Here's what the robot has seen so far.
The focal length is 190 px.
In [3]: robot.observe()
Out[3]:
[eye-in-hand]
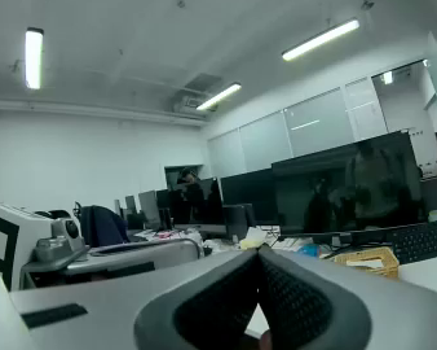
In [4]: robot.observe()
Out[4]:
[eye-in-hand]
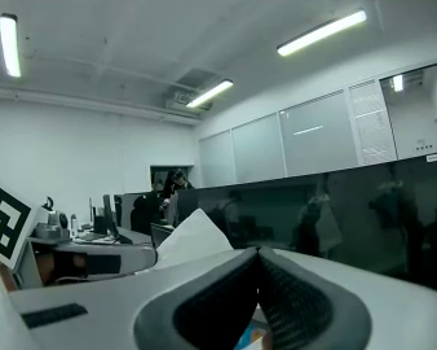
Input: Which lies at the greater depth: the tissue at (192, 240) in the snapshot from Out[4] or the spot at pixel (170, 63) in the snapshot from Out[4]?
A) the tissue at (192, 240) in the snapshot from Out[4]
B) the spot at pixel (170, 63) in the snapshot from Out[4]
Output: B
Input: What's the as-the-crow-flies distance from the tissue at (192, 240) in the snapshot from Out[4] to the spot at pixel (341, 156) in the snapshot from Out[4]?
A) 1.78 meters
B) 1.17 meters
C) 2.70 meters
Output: C
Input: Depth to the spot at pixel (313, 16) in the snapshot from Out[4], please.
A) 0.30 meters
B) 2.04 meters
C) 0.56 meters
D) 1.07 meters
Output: B
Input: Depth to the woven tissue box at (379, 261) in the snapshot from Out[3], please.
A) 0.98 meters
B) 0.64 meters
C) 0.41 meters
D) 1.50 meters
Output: C
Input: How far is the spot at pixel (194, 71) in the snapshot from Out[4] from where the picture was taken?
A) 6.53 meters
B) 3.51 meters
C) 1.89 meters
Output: B
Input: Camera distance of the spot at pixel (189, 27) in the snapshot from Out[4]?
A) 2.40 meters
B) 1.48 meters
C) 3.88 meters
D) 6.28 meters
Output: A
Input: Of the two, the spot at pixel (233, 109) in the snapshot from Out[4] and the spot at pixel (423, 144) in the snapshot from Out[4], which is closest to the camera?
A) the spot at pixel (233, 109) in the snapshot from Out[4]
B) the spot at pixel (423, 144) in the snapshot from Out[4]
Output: B
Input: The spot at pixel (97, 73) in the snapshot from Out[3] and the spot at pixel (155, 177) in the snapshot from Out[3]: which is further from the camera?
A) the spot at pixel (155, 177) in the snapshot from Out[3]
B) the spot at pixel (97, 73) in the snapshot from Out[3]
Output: A
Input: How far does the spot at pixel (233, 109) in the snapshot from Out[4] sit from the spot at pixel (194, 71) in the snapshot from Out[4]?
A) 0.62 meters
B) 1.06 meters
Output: B
